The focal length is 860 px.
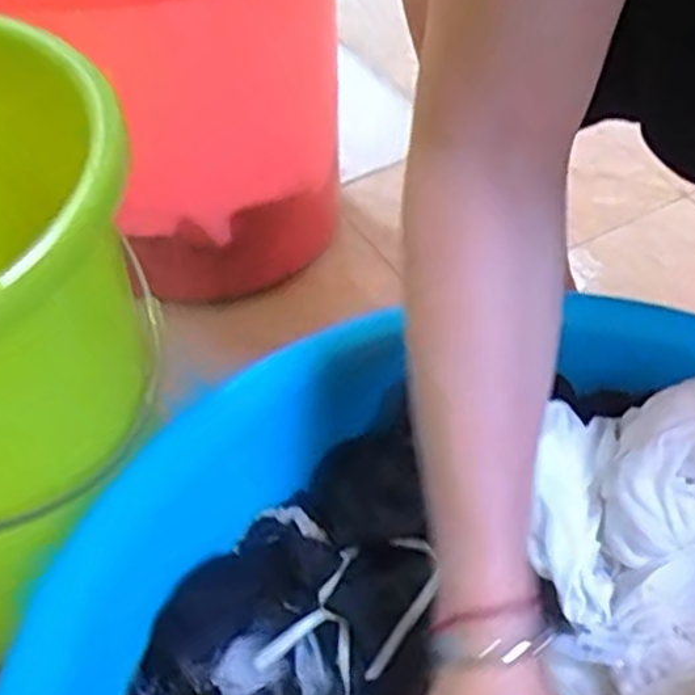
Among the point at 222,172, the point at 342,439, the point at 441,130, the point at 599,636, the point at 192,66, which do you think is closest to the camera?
the point at 441,130

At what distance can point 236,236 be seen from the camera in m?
0.722

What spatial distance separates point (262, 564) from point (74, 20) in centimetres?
34.0

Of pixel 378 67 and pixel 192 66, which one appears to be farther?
pixel 378 67

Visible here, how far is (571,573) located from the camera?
1.400 ft

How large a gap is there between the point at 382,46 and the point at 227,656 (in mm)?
827

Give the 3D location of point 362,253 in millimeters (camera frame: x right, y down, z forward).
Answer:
(16, -85, 807)

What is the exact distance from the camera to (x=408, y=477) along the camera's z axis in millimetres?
486

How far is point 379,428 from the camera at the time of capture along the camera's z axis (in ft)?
1.753

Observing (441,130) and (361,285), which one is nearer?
(441,130)

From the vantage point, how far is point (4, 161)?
26.99 inches

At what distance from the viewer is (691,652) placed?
39.6 cm

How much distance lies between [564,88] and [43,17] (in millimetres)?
346

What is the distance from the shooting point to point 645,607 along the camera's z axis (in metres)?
0.411

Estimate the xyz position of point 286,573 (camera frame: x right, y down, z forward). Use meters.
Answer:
(-0.033, 0.128, 0.483)

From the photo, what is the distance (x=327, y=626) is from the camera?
0.451m

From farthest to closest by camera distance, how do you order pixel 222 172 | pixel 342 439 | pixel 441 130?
pixel 222 172 → pixel 342 439 → pixel 441 130

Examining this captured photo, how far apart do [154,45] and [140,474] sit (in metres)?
0.275

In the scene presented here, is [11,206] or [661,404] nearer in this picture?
[661,404]

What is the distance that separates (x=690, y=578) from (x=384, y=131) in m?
0.828

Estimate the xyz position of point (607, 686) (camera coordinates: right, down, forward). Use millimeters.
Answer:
(130, 170, 410)

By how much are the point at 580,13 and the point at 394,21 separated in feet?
2.641

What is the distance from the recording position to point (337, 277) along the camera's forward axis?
796 millimetres
